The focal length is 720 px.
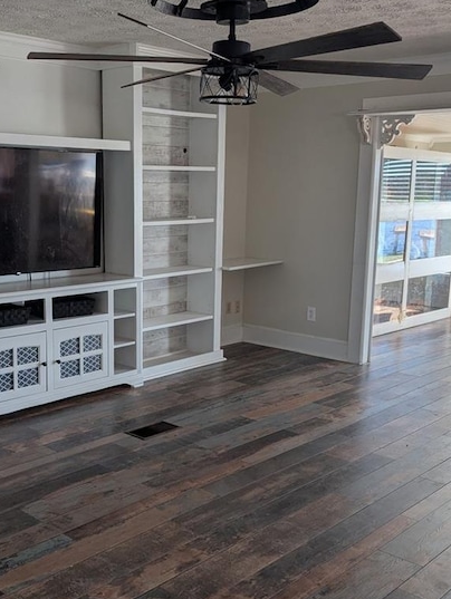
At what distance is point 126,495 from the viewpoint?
133 inches

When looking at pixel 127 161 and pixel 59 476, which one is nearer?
pixel 59 476

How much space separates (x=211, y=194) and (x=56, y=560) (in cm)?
358

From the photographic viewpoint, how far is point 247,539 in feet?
9.85

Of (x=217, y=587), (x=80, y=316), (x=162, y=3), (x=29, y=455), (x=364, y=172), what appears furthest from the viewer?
(x=364, y=172)

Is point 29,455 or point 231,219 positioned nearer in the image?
point 29,455

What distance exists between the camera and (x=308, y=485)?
356cm

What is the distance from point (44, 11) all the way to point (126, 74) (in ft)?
3.60

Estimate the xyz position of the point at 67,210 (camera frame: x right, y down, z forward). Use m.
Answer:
(-1.08, -0.61, 4.94)

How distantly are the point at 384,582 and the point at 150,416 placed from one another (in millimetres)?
2171

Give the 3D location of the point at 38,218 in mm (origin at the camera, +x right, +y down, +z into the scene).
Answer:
(-1241, -539, 4762)

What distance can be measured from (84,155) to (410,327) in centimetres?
436

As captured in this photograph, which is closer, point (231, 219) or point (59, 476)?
point (59, 476)

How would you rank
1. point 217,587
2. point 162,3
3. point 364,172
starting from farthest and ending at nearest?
point 364,172
point 162,3
point 217,587

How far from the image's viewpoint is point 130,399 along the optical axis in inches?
193

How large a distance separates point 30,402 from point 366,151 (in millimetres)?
3266

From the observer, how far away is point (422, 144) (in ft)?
28.5

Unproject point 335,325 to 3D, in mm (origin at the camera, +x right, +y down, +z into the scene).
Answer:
(940, 224, 6224)

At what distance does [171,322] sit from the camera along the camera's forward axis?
5.56 metres

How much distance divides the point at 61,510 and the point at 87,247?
7.72 feet

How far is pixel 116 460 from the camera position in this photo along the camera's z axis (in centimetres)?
382

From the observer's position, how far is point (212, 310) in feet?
19.4

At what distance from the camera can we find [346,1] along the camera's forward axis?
3786mm
